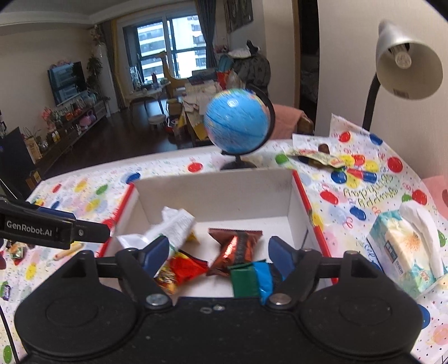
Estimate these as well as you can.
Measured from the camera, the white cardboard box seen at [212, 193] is 35.3 cm away.
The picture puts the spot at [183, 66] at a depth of 410.6 cm.
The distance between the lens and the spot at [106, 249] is 23.5 cm.
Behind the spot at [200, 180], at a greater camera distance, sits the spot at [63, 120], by 218.2 cm.
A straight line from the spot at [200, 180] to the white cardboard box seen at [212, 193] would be 3.3 cm long.
